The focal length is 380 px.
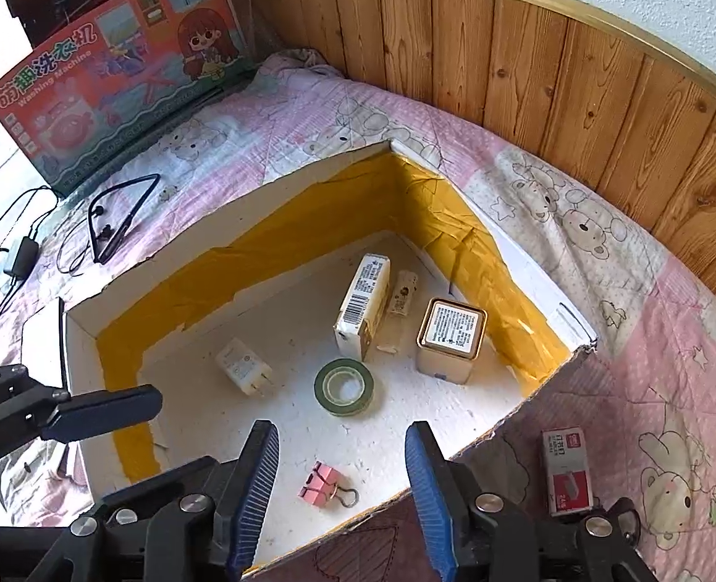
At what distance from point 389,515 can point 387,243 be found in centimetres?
25.0

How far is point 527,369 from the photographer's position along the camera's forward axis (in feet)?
0.892

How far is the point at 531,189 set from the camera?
418 mm

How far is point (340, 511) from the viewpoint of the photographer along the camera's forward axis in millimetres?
253

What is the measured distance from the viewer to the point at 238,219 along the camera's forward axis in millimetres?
285

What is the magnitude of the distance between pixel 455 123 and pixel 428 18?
0.159 m

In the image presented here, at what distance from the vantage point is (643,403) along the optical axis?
0.882 feet

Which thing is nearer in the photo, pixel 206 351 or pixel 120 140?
pixel 206 351

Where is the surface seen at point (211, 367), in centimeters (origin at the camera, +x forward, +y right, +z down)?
(32.8, -13.5, 6.9)

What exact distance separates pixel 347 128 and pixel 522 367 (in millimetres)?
396

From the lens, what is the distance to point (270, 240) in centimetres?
31.7

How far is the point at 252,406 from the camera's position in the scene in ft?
1.001

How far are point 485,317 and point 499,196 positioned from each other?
0.641 feet

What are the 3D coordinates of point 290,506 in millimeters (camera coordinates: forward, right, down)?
(257, -52, 167)

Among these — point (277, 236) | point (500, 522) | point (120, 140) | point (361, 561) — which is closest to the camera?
point (500, 522)

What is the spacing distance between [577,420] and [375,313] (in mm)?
197

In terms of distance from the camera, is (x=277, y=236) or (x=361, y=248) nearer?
(x=277, y=236)

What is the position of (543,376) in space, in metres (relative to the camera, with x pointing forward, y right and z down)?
(0.250, 0.137, 0.059)

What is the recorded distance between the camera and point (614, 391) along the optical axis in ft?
0.916

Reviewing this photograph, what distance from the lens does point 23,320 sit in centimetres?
39.1

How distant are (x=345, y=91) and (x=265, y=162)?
0.599 feet

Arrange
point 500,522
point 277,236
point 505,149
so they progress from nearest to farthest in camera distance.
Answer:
point 500,522 → point 277,236 → point 505,149

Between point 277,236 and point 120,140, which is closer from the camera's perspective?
point 277,236
